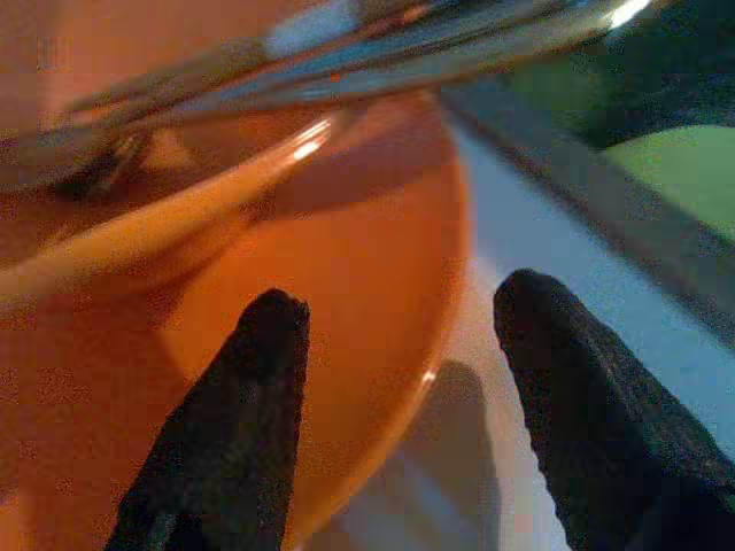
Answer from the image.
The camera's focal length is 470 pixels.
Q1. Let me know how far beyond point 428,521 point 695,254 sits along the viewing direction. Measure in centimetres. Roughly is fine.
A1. 4

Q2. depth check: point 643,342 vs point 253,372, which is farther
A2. point 643,342

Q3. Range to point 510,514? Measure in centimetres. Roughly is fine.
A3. 9

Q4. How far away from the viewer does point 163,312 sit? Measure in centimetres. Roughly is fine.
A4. 12

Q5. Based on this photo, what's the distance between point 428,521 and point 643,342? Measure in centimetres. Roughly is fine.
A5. 7

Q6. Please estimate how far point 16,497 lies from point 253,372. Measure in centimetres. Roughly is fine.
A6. 6

